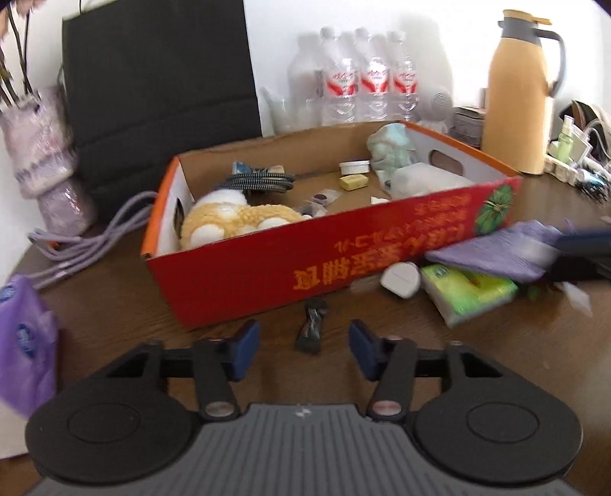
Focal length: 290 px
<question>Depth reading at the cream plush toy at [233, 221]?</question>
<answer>About 198 mm.</answer>
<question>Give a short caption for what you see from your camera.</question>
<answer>Gripper facing a cluttered tabletop</answer>
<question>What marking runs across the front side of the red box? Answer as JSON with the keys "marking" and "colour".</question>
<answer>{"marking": "printed lettering", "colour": "orange"}</answer>
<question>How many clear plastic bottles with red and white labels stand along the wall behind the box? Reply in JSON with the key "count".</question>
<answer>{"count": 3}</answer>
